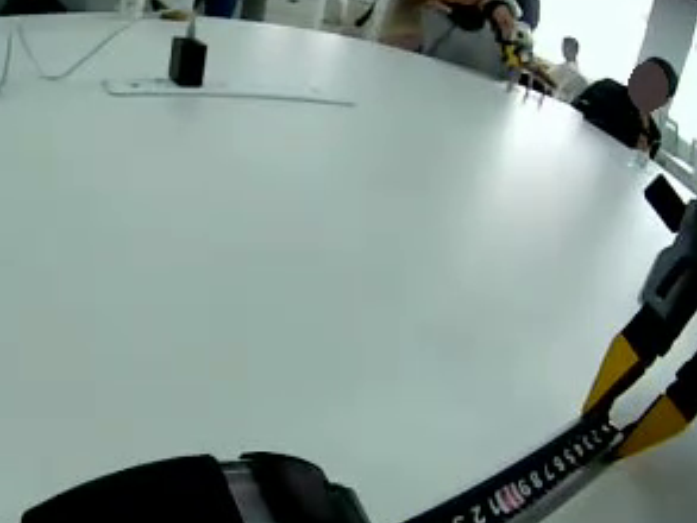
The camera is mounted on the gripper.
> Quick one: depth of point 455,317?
30.6 cm
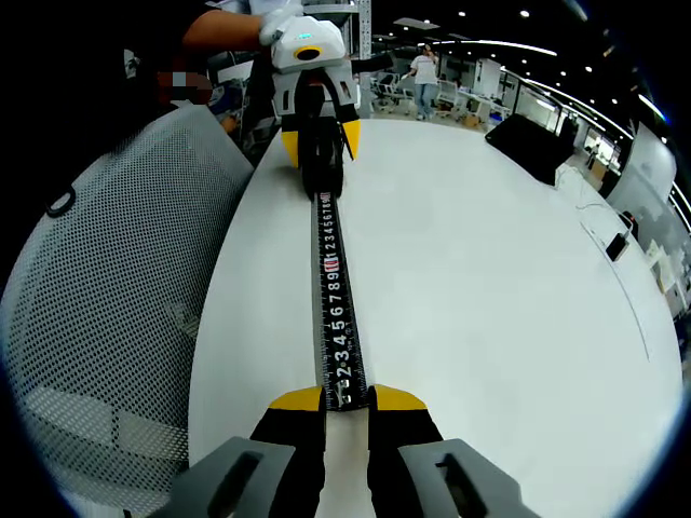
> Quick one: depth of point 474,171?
31.2 cm
